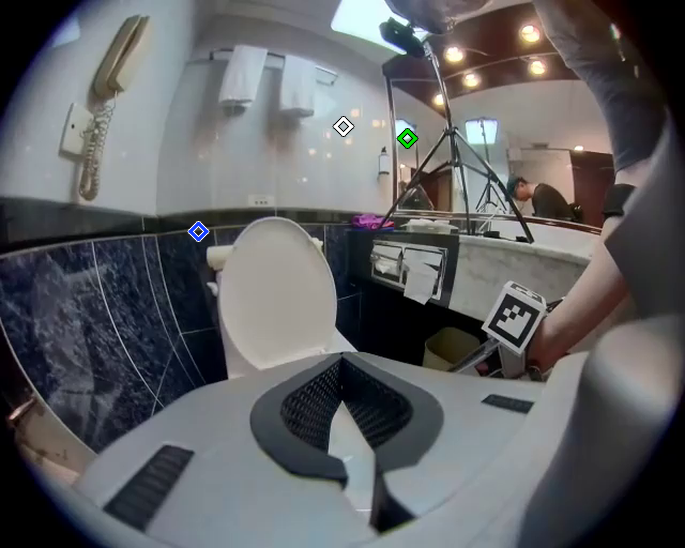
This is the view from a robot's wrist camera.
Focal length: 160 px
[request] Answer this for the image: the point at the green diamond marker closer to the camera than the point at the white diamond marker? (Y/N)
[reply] N
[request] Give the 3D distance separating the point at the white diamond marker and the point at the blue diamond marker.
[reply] Around 81.4 cm
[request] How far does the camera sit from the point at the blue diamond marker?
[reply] Around 47.2 cm
